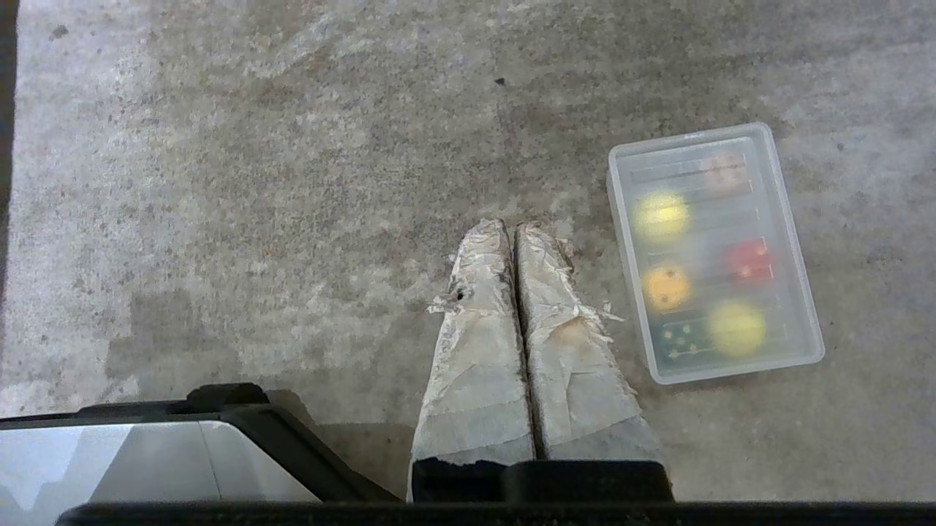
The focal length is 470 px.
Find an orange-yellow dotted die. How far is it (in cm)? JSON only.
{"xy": [665, 287], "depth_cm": 53.8}
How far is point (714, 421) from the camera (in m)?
0.571
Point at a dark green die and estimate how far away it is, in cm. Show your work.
Pixel: (676, 340)
Opposite edges: (662, 342), (706, 333)
Apparent span = √((706 - 662)² + (342 - 333)²) = 45 px
True span ≈ 5.1 cm
Depth = focal length · true span / apparent span = 470 · 5.1 / 45 = 53.3 cm
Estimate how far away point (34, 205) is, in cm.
68.1
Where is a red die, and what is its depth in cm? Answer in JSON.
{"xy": [748, 260], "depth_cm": 53.4}
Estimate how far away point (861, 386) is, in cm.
56.5
